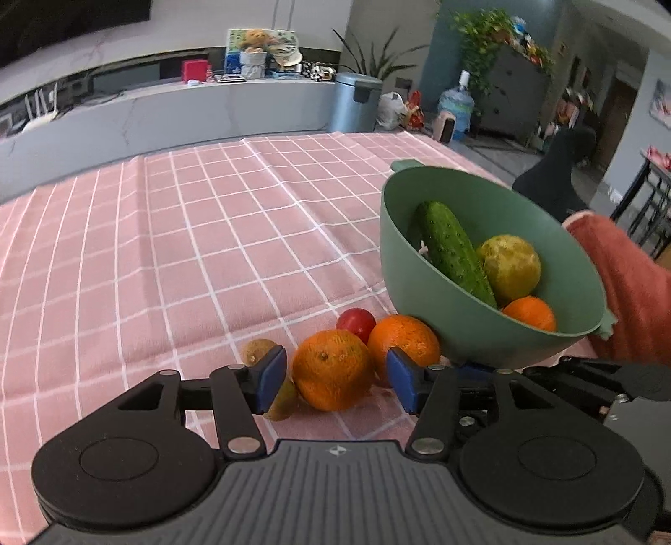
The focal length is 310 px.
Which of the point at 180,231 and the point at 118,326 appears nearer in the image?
the point at 118,326

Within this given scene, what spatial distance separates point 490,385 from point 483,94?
2.764m

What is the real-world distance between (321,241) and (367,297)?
2.98 inches

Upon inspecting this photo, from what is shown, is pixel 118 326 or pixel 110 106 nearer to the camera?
pixel 118 326

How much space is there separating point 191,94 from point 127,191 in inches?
49.74

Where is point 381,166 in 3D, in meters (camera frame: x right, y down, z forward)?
(0.068, -0.168, 0.440)

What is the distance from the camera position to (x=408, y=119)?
6.566 ft

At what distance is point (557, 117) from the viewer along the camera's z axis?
127.42 inches

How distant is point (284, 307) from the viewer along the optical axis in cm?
22.6

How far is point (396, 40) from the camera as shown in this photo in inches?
67.22

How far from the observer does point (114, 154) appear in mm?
1154

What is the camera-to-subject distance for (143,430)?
0.184ft

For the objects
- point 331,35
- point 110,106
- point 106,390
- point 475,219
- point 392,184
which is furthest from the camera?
point 331,35

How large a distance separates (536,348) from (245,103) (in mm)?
1651

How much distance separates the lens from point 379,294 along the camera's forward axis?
253mm

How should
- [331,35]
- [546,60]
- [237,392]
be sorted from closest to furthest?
1. [237,392]
2. [331,35]
3. [546,60]

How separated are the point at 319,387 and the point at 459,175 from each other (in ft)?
0.779

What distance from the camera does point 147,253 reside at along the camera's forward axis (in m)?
0.239

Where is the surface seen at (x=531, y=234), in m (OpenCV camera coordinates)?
(0.197, -0.046, 0.268)

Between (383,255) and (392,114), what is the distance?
2046mm

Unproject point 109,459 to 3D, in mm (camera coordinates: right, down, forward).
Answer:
(-46, 36, 43)

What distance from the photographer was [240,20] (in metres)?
1.199

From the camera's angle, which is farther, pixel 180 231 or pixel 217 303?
pixel 180 231
